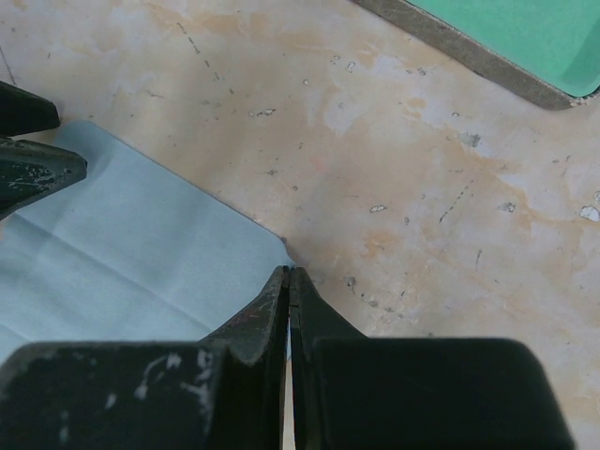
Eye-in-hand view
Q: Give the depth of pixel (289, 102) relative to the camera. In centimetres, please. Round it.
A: 15
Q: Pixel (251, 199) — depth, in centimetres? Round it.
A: 15
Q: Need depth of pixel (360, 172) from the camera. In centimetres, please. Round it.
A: 15
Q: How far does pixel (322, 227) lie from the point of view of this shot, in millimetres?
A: 153
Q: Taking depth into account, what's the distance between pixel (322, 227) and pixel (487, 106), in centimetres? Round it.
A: 8
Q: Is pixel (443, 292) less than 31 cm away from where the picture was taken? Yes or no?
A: Yes
